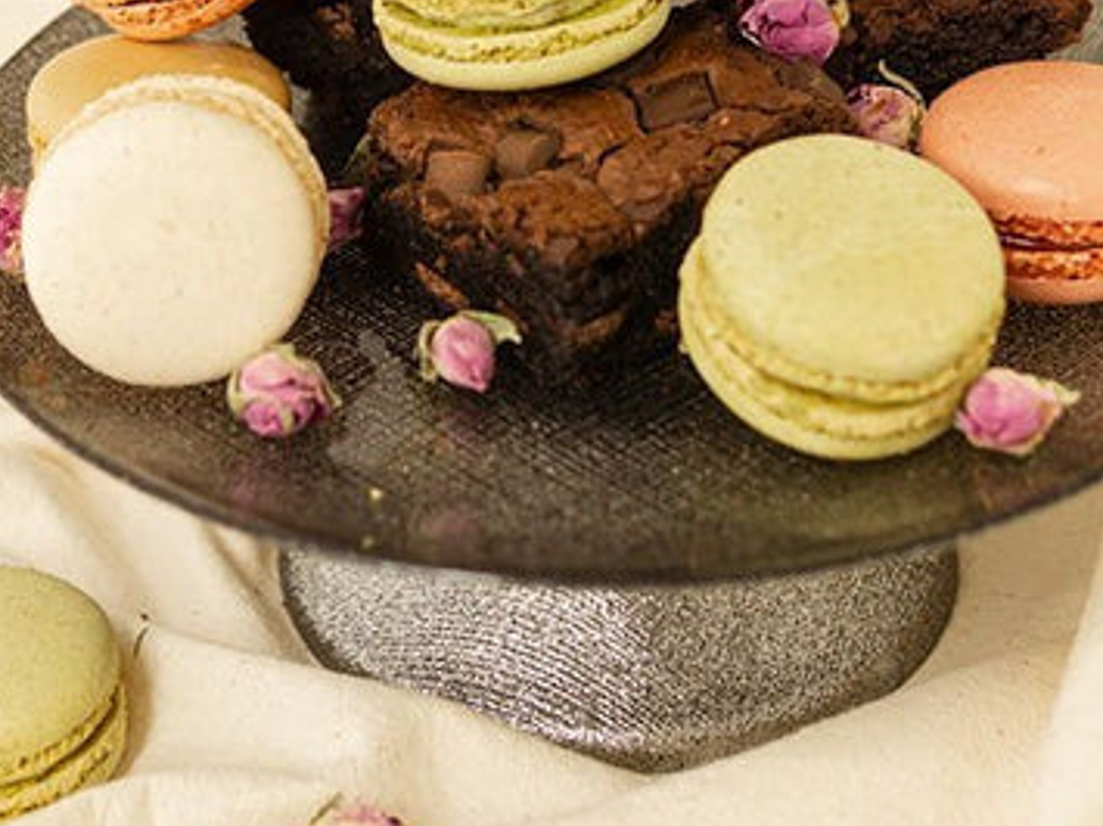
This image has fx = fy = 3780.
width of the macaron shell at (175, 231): 46 mm.
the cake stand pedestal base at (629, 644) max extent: 98 mm.
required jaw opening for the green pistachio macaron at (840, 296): 46 mm.
